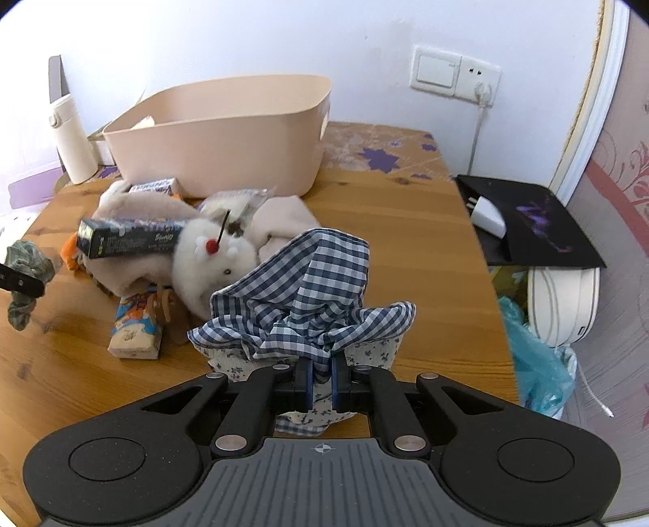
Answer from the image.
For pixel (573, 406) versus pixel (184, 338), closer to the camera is pixel (184, 338).
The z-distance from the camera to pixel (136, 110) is 33 cm.
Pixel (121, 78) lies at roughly 41 cm from the camera.
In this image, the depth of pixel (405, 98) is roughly 47 cm.
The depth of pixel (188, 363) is 22 cm.
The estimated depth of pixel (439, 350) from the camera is 24 cm.
